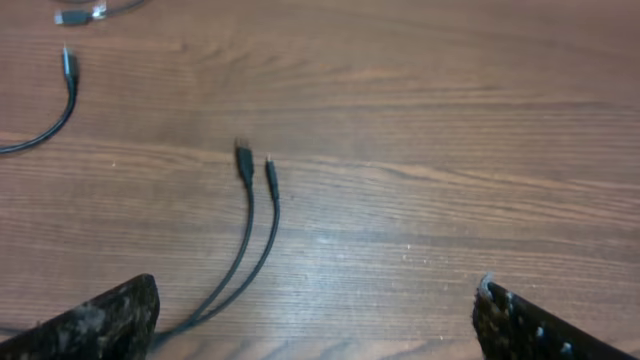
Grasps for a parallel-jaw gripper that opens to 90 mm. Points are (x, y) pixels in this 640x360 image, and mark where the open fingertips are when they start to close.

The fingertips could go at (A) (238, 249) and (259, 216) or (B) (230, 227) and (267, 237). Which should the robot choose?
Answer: B

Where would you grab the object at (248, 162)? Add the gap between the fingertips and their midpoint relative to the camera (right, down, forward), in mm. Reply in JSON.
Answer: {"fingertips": [[233, 232], [263, 239]], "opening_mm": 26, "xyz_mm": [-62, 47, 277]}

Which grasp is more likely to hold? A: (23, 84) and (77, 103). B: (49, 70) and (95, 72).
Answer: B

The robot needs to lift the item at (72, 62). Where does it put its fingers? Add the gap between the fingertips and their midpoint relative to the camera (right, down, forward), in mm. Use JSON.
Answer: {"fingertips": [[55, 77], [90, 74]], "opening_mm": 29, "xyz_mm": [-233, -99, 303]}

